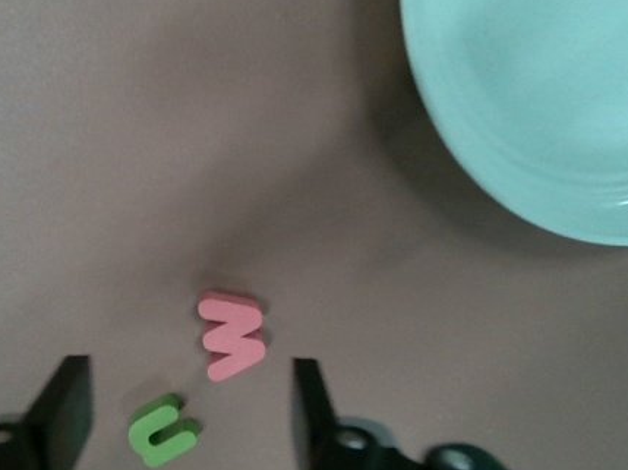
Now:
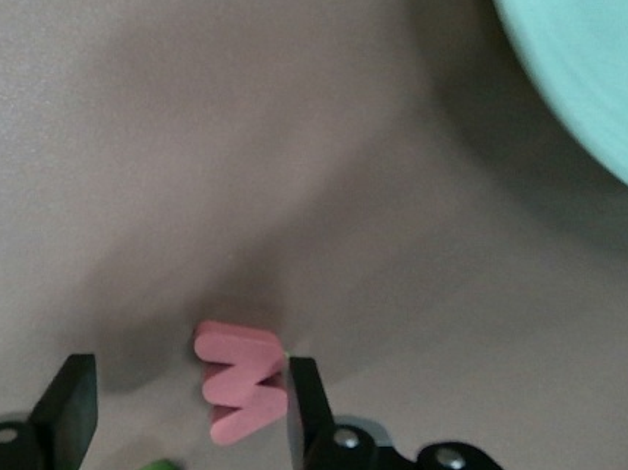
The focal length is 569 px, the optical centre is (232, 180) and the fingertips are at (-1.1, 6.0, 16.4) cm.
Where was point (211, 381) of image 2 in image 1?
[209, 334]
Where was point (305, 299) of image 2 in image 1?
[279, 276]
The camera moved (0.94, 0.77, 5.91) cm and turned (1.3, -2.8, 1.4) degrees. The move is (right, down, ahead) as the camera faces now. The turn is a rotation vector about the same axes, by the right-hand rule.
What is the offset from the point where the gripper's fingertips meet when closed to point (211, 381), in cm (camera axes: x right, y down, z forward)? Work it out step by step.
Match in image 1: (209, 334)
Lens distortion: small
Without the rotation = (209, 334) rotated by (-1.3, 2.8, -1.4) degrees = (241, 348)
Disparity in y = 348 - 381 = -33 px
Pixels from centre = 348 - 180 = 168 px
Depth = (focal length * move down - pixels from centre * move ahead) / disparity = (569 * 0.77 - 168 * 5.91) / (-33) = (438.13 - 992.88) / (-33) = -554.75 / (-33) = 16.8 cm
Right of the camera = (x - centre x) * depth / focal length = (211 - 232) * 16.8 / 569 = -0.6 cm
Down from the camera = (y - centre y) * depth / focal length = (381 - 180) * 16.8 / 569 = 5.9 cm
Offset = (right, down, depth) - fingertips = (-0.6, 5.9, 16.8) - (-1.1, 6.0, 16.4) = (0.5, -0.1, 0.4) cm
Between the fingers? yes
